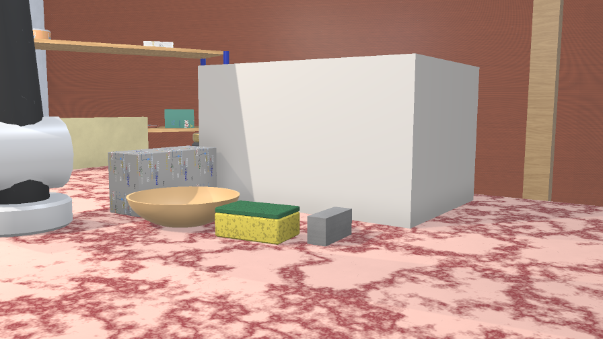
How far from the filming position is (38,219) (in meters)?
0.63

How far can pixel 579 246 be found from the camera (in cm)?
59.1

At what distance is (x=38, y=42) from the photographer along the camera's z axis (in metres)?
1.54

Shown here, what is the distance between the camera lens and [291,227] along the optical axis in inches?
24.23

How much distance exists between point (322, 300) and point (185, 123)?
1501 mm

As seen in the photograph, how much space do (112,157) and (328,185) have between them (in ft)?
1.01

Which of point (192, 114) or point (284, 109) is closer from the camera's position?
point (284, 109)

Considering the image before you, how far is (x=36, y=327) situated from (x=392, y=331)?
24.7cm

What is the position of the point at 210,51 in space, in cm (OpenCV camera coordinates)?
(-31.5, -41.1, 183.2)

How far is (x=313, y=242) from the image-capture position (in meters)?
0.59

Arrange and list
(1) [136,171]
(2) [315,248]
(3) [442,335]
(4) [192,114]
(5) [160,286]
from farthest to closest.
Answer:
(4) [192,114] → (1) [136,171] → (2) [315,248] → (5) [160,286] → (3) [442,335]

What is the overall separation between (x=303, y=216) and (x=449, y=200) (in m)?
0.22

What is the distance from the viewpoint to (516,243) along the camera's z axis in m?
0.60

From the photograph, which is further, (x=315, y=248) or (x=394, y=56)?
(x=394, y=56)

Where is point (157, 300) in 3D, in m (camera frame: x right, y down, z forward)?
(-0.115, 0.104, 0.418)

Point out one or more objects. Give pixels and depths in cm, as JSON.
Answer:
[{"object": "box", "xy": [158, 171], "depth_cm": 75.4}, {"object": "bowl", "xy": [180, 212], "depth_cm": 63.1}, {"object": "sponge", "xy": [257, 221], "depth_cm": 59.7}, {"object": "block", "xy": [329, 226], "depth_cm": 58.9}]

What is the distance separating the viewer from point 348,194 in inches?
28.41

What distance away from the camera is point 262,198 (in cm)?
81.2
